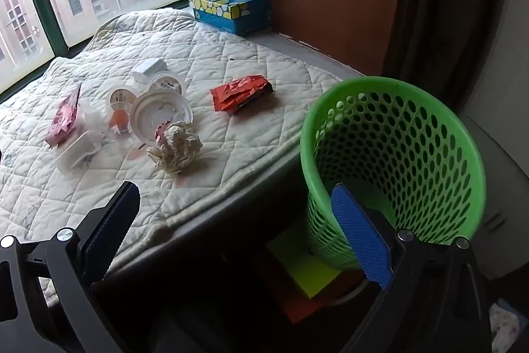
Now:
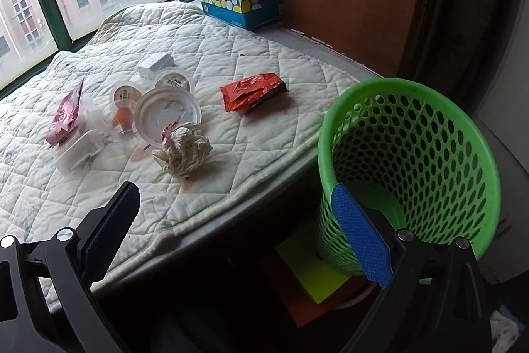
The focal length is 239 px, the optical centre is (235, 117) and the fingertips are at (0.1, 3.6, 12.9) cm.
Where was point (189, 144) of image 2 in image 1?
[181, 141]
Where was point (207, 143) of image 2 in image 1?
[197, 139]
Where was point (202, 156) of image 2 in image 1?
[193, 152]
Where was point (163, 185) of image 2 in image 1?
[157, 181]
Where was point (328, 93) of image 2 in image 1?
[313, 93]
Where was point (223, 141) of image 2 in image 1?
[213, 139]
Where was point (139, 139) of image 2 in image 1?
[135, 139]
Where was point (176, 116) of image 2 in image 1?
[169, 117]
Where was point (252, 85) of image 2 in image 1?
[240, 86]
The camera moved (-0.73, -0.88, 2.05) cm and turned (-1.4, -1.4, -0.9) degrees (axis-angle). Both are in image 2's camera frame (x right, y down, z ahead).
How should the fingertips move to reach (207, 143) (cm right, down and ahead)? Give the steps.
Match in image 1: (197, 139)
Lens distortion: too large to triangulate
Estimated depth ≈ 26.5 cm
Right of the camera = (x - centre x) × depth / focal length = (207 - 235) × 26.5 / 239 = -3.1 cm
Down from the camera = (y - centre y) × depth / focal length = (143 - 117) × 26.5 / 239 = 2.9 cm
Offset = (right, down, depth) - fingertips = (-3.1, 2.9, 26.5) - (0.1, 3.6, 12.9) = (-3.2, -0.7, 13.6) cm
Between the fingers? no
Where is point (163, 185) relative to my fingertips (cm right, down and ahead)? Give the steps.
Match in image 1: (157, 181)
Lens distortion: small
With the camera's turn undone = (157, 181) rotated by (1.4, 1.4, 0.9) degrees = (163, 173)
Disparity in y = 173 - 185 = -12 px
Pixels from centre = 173 - 117 = 56 px
Depth = (focal length × move down - pixels from centre × move ahead) / disparity = (239 × (-0.88) - 56 × 2.05) / (-12) = (-210.32 - 114.8) / (-12) = -325.12 / (-12) = 27.1 cm
Right of the camera ≈ -8.7 cm
Down from the camera ≈ 8.3 cm
Offset = (right, down, depth) - fingertips = (-8.7, 8.3, 27.1) - (0.1, 3.6, 12.9) = (-8.8, 4.7, 14.2) cm
Between the fingers? no
